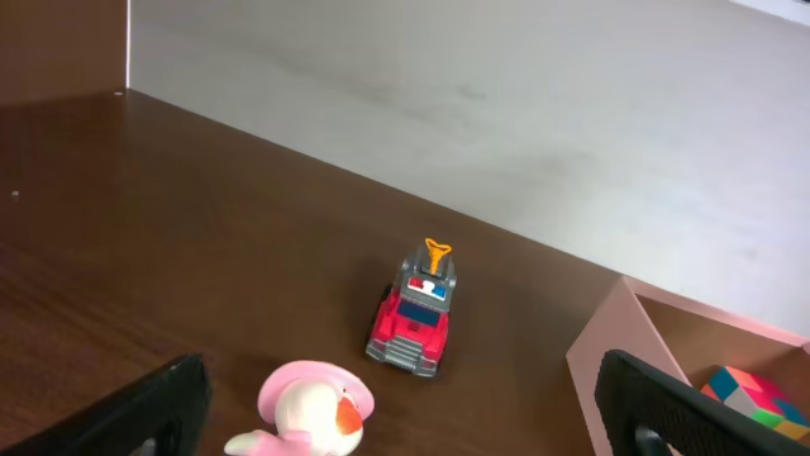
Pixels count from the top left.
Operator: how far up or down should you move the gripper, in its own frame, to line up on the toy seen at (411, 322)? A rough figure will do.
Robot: down 13 centimeters
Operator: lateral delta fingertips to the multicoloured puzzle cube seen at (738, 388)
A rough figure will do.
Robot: right 30 centimeters
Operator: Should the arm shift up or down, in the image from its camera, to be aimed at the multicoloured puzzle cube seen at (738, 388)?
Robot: down
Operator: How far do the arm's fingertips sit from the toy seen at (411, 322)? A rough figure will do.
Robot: 22 centimeters
